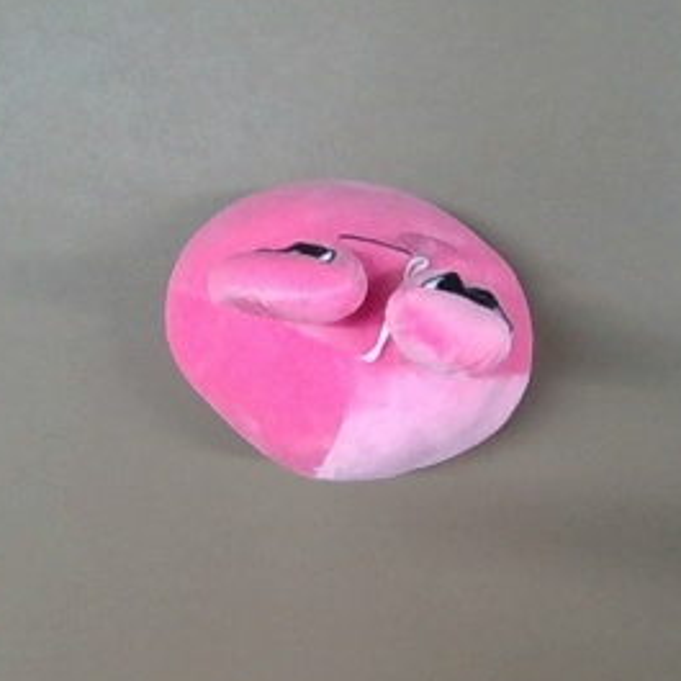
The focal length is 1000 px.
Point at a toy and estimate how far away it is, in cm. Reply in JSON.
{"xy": [348, 322], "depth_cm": 42.2}
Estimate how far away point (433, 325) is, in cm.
39.2
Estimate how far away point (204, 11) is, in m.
0.540
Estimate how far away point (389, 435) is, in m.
0.461
